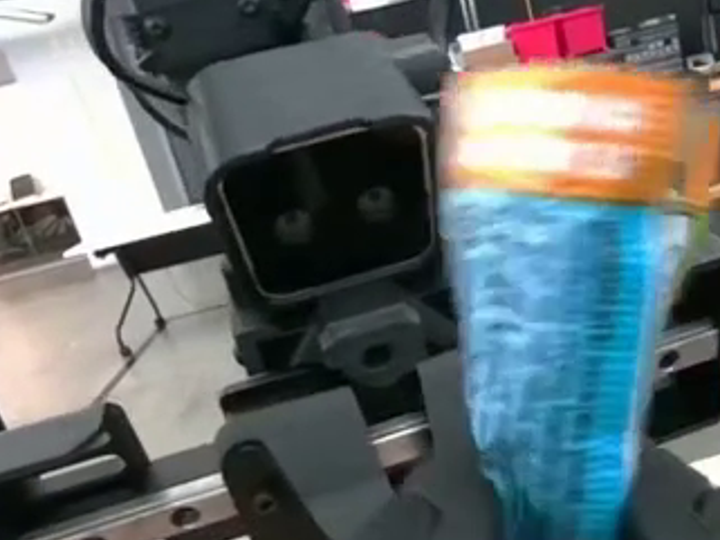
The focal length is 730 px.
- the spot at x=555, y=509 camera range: 7.5 cm
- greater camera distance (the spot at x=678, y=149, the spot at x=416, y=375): the spot at x=416, y=375
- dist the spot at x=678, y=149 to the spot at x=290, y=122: 10.4 cm
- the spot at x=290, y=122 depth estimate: 16.0 cm
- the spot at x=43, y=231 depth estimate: 523.9 cm
